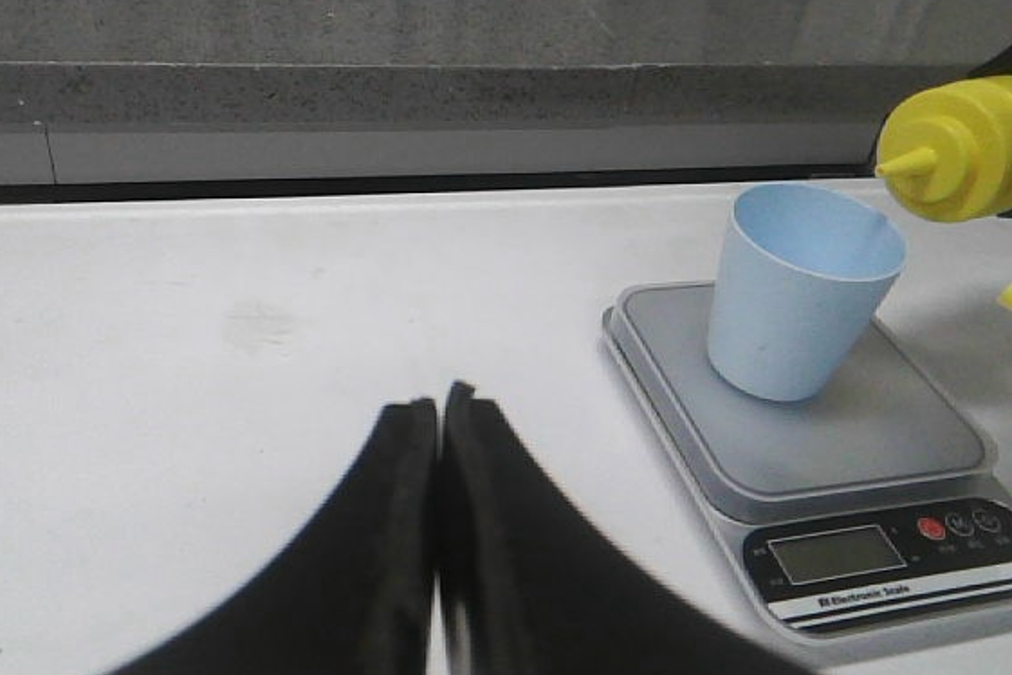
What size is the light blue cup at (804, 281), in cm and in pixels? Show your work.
True span ≈ 10.0 cm
Edges: (772, 399), (830, 190)
Span in pixels = sqrt((830 - 772)^2 + (399 - 190)^2) = 217 px
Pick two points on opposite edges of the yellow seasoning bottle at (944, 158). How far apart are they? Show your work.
True span ≈ 5.9 cm
Edges: (944, 85), (944, 221)
Span in pixels = 221 - 85 = 136 px
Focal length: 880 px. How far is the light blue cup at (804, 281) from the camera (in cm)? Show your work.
Depth = focal length * true span / span in pixels = 880 * 10.0 / 217 = 40.6 cm
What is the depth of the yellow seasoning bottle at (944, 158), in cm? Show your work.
Depth = focal length * true span / span in pixels = 880 * 5.9 / 136 = 38.2 cm
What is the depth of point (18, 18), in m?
0.56
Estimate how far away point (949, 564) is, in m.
0.37
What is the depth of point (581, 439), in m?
0.44
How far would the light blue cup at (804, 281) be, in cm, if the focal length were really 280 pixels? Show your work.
Depth = focal length * true span / span in pixels = 280 * 10.0 / 217 = 12.9 cm
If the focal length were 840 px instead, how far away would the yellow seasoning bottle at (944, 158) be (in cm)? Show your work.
Depth = focal length * true span / span in pixels = 840 * 5.9 / 136 = 36.4 cm
